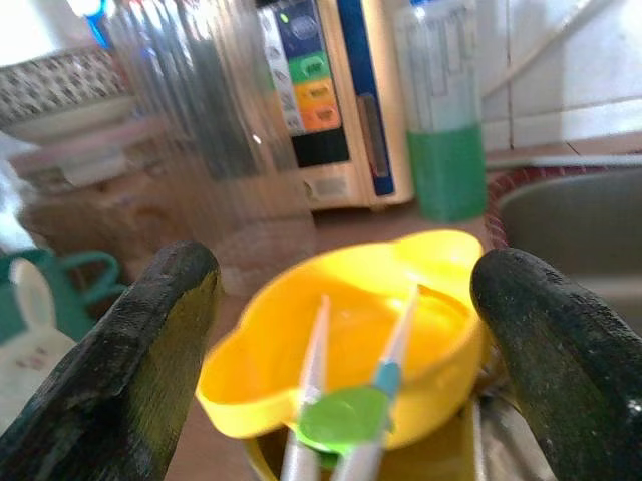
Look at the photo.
Operator: How far off is the spot at pixel (166, 140) from whoever took this picture? Report lengths in meters. A rough figure will do. Digits only.
Robot: 0.27
Operator: For this image, is the spot at pixel (232, 112) less than 0.6m away from the camera? True or false?
Robot: true
Operator: If you measured from the camera, would the spot at pixel (59, 331) or the spot at pixel (468, 214) be closer?
Robot: spot at pixel (59, 331)
